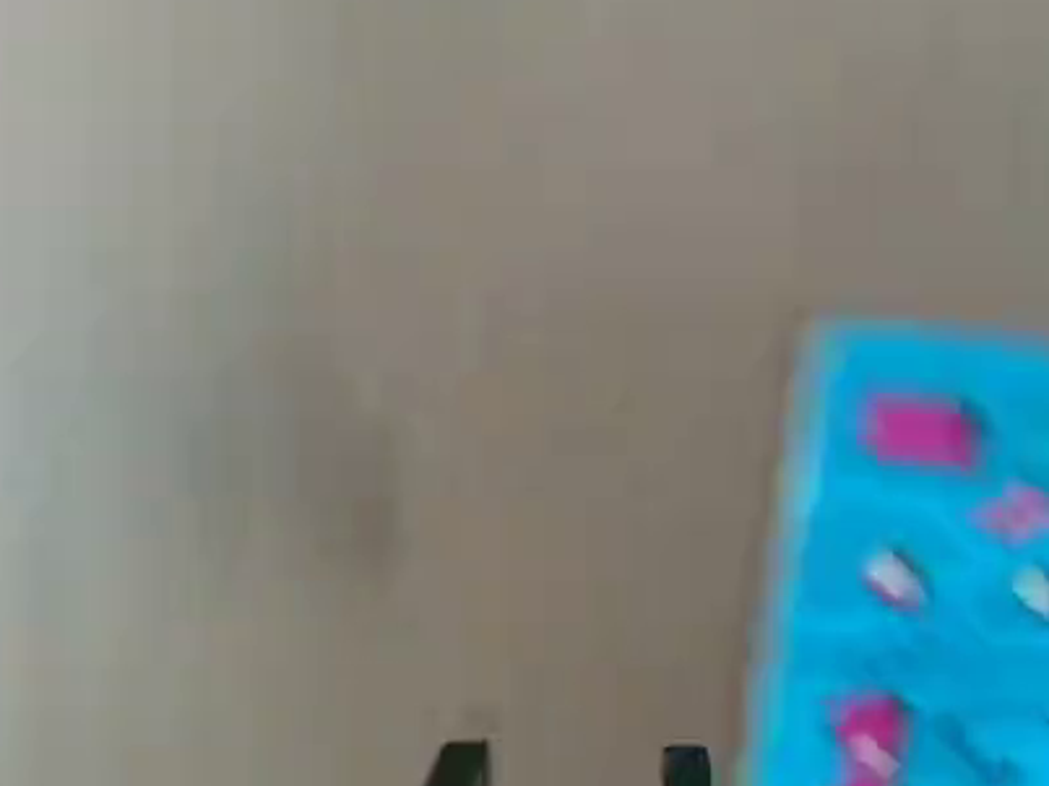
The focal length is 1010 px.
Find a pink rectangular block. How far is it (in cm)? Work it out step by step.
Position in the image: (930, 430)
Endpoints: (864, 425), (978, 436)
Size in the image = sqrt((978 - 864)^2 + (436 - 425)^2) = 115 px
Physical size: about 2.5 cm
Distance from the camera = focal length * physical size / size in the image = 1010 * 2.5 / 115 = 22.0 cm
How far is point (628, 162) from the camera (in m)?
0.21
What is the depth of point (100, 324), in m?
0.22
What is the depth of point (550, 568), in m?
0.23
